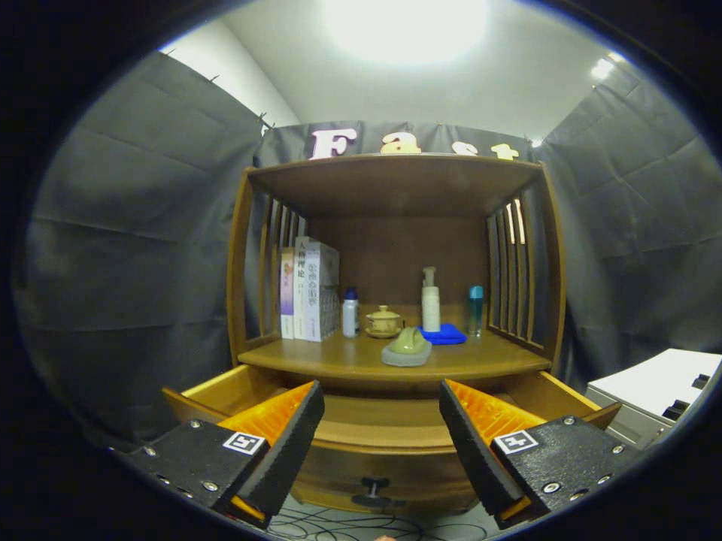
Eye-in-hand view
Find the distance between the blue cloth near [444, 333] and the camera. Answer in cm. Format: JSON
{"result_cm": 50.5}
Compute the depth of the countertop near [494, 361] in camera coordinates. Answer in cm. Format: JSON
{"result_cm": 34.3}
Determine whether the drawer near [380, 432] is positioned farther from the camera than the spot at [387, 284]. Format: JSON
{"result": false}
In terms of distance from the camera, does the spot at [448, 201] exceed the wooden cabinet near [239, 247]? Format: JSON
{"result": true}
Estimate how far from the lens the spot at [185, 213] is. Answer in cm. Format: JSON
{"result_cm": 80.5}
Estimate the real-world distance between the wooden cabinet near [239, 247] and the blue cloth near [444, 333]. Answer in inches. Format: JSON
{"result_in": 18.1}
